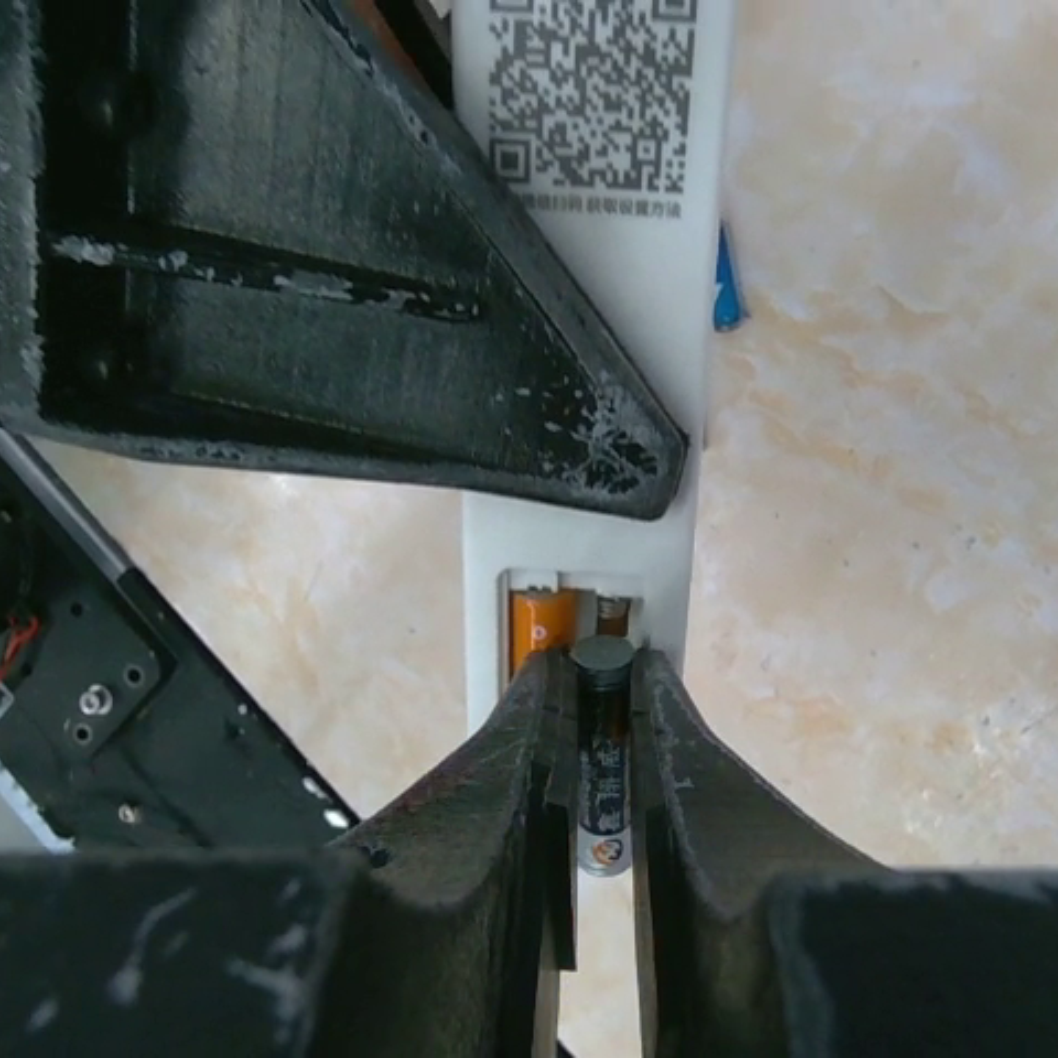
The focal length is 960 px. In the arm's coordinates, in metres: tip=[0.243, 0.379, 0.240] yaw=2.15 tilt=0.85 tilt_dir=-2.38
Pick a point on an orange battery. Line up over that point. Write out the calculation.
Orange battery: pixel (541, 607)
Going straight down, the gripper lands at: (731, 568)
Error right in the image ≈ -0.009 m
Error up in the image ≈ 0.010 m, ignoring height (the point only appears below the landing spot because of the viewpoint)
Image right, in the arm's axes = (cos(yaw), sin(yaw)) = (cos(2.15), sin(2.15)) = (-0.547, 0.837)
Image up, in the arm's axes = (-sin(yaw), cos(yaw)) = (-0.837, -0.547)
Move = error right × image right + error up × image up = -0.009 × (-0.547, 0.837) + 0.010 × (-0.837, -0.547) = (-0.003, -0.013) m
Goal = tip + move = (0.243, 0.379) + (-0.003, -0.013) = (0.240, 0.366) m
Distance to move = √((-0.003)² + (-0.013)²) = 0.013 m
Lined up before moving (within 0.02 m)? 0.013 < 0.02, so yes
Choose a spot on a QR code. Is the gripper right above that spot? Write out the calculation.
QR code: pixel (591, 71)
Going straight down, the gripper lands at: (731, 568)
Error right in the image ≈ 0.005 m, ignoring height (the point only appears left of the landing spot because of the viewpoint)
Error up in the image ≈ 0.078 m
Image right, in the arm's axes = (cos(yaw), sin(yaw)) = (cos(2.15), sin(2.15)) = (-0.547, 0.837)
Image up, in the arm's axes = (-sin(yaw), cos(yaw)) = (-0.837, -0.547)
Move = error right × image right + error up × image up = 0.005 × (-0.547, 0.837) + 0.078 × (-0.837, -0.547) = (-0.068, -0.038) m
Goal = tip + move = (0.243, 0.379) + (-0.068, -0.038) = (0.175, 0.341) m
Distance to move = √((-0.068)² + (-0.038)²) = 0.078 m
Lined up (within 0.02 m)? 0.078 ≥ 0.02, so no
